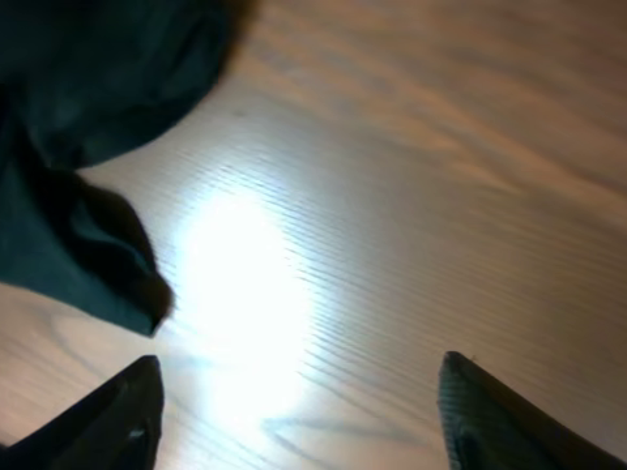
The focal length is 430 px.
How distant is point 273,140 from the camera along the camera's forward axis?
0.805 feet

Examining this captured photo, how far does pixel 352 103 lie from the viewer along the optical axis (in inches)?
9.14

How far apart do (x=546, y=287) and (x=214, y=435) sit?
0.857 feet

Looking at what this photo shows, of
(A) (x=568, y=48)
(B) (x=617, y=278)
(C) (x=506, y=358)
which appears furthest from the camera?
(C) (x=506, y=358)

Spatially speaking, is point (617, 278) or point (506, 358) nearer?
point (617, 278)

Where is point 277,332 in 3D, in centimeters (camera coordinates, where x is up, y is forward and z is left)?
(-6.6, 29.0, 2.5)

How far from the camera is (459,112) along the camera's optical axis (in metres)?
0.226

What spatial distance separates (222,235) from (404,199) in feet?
0.378

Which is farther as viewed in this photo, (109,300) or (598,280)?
(109,300)

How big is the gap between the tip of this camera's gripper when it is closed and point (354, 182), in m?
0.167

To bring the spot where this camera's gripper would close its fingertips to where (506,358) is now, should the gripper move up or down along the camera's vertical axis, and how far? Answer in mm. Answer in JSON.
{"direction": "down", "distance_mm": 43}

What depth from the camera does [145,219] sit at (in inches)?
10.84

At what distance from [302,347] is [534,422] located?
0.766ft

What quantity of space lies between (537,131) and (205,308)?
0.751 feet

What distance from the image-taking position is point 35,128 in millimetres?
257

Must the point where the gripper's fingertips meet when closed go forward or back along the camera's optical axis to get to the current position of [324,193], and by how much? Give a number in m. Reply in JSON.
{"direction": "forward", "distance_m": 0.157}

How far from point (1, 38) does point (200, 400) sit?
268 mm

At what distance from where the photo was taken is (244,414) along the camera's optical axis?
31.9 cm

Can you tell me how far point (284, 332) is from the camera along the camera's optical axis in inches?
11.36

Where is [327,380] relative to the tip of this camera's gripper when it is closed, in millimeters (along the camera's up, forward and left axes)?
(-67, 202, -13)

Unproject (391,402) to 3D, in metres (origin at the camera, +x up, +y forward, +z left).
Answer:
(-0.116, 0.295, -0.053)

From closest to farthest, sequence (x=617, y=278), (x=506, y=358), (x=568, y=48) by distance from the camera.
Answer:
(x=568, y=48) < (x=617, y=278) < (x=506, y=358)

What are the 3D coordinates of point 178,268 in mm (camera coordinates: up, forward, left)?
(-23, 284, 92)

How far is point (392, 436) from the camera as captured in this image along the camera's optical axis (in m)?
0.305

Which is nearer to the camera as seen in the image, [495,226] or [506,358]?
[495,226]

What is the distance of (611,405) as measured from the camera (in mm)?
270

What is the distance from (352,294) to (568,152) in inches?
5.66
